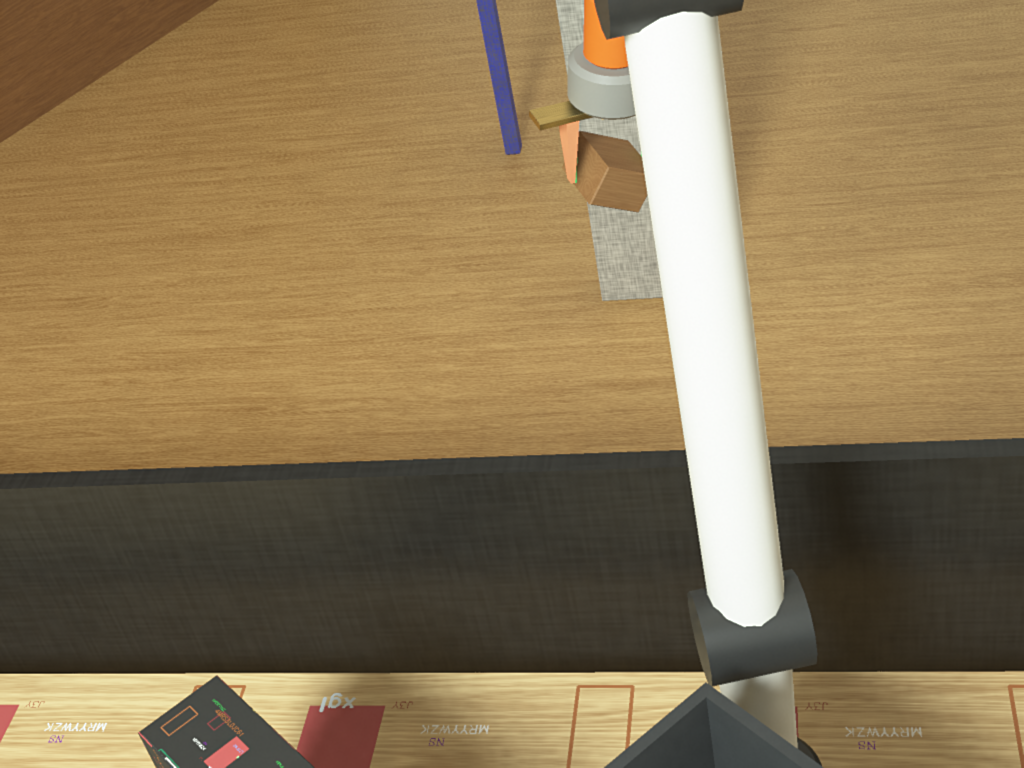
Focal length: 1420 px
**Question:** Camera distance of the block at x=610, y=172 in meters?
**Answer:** 1.1

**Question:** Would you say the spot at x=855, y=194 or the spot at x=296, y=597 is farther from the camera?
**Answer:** spot at x=855, y=194

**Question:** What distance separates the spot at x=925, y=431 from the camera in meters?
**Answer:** 2.2

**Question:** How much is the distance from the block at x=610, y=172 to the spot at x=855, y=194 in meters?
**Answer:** 1.7

